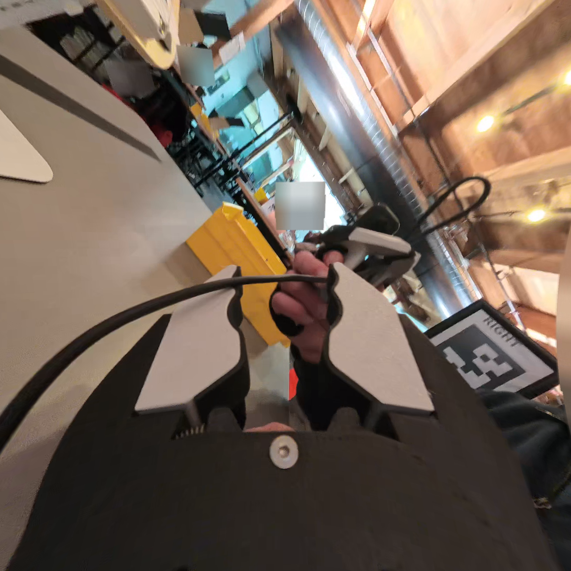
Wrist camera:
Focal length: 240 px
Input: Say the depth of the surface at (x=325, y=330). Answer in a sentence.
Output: The depth is 0.28 m.
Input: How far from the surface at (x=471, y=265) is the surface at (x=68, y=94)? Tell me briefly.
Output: Straight line: 5.09 m.
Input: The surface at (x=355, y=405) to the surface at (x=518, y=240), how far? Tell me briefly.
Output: 4.76 m
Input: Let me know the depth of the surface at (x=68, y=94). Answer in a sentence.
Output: Its depth is about 0.39 m.
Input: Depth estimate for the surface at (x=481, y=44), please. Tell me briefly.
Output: Looks like 2.03 m.
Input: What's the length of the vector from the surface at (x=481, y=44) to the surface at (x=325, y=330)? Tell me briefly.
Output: Straight line: 3.18 m.
